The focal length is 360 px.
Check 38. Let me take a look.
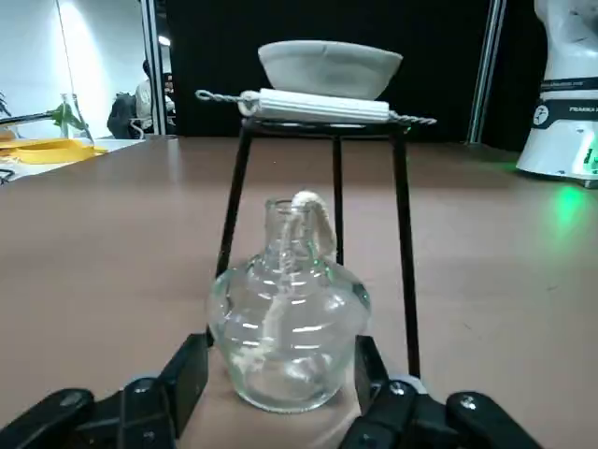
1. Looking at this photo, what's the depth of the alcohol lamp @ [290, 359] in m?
0.149m
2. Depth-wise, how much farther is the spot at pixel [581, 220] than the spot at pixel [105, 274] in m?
0.179m
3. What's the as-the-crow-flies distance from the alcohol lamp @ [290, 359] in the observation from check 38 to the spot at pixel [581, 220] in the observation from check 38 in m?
0.494m
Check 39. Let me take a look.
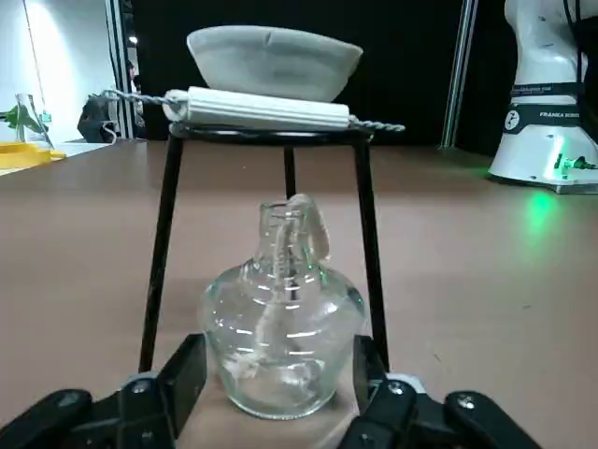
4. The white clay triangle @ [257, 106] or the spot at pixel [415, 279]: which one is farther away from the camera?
the spot at pixel [415, 279]
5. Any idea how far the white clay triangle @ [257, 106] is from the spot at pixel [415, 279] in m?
0.238m
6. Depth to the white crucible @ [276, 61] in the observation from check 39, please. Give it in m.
0.111m
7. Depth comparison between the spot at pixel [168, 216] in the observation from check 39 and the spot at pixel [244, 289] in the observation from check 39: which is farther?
the spot at pixel [244, 289] in the observation from check 39
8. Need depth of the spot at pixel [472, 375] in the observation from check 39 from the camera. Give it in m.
0.196m
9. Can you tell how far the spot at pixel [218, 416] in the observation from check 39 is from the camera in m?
0.163m
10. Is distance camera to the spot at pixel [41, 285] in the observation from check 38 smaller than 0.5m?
yes
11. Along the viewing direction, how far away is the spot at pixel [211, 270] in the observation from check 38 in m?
0.301m
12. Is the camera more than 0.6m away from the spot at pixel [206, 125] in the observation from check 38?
yes
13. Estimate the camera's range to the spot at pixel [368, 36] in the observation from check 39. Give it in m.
1.183m
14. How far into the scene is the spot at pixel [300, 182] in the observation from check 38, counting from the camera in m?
0.630m
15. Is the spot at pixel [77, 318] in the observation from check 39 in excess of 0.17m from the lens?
yes
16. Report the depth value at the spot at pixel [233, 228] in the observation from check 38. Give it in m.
0.185m
